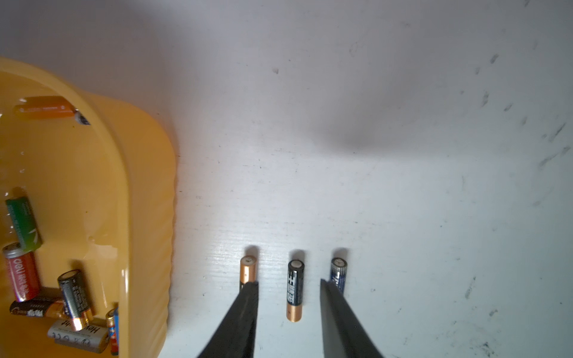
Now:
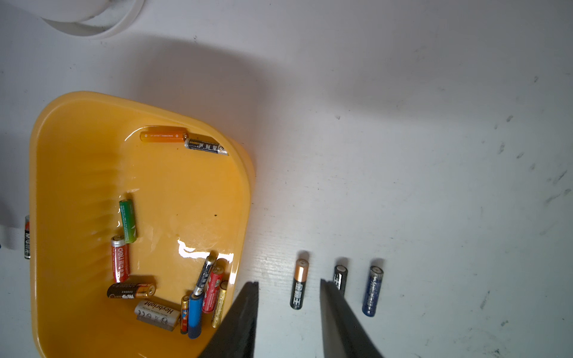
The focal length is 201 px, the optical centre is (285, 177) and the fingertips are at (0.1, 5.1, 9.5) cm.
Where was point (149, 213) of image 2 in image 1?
[52, 213]
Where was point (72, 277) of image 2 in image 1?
out of view
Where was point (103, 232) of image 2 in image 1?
out of view
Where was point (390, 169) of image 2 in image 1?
[347, 135]
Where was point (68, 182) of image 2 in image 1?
out of view
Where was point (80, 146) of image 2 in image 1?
out of view
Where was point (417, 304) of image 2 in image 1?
[391, 299]
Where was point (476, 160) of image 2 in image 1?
[454, 116]
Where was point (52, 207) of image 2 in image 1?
out of view
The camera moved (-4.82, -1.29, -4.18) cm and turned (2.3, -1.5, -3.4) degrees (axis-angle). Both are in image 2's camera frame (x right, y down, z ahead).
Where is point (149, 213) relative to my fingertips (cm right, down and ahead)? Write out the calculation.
Same point in image 1: (52, 213)
Lens distortion: small
Without the rotation = (52, 213) rotated by (-2.3, 1.5, 3.4) degrees = (61, 207)
Shift in x = 61 − 149 = -88 px
Pixels from centre = 61 − 285 = -224 px
Depth = (focal length × move right − pixels from centre × move ahead) ÷ shift = (201 × (-4.82) − (-224) × (-4.18)) ÷ (-88) = (-968.82 − 936.32) ÷ (-88) = -1905.14 ÷ (-88) = 21.6 cm
Right of the camera ≈ -14.7 cm
Down from the camera ≈ 3.6 cm
From the fingertips = (right, down, depth) − fingertips = (-14.7, 3.6, 21.6) − (0.1, 5.1, 9.5) = (-14.8, -1.5, 12.1) cm
Would closing now pinch that exact spot? no
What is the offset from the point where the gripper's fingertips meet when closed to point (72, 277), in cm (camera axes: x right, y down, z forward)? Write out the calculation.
Same point in image 1: out of view, so can't triangulate
Estimated depth ≈ 18.7 cm
Right of the camera ≈ -19.9 cm
Down from the camera ≈ 8.6 cm
From the fingertips = (right, down, depth) − fingertips = (-19.9, 8.6, 18.7) − (0.1, 5.1, 9.5) = (-20.0, 3.5, 9.2) cm
Would closing now pinch that exact spot? no
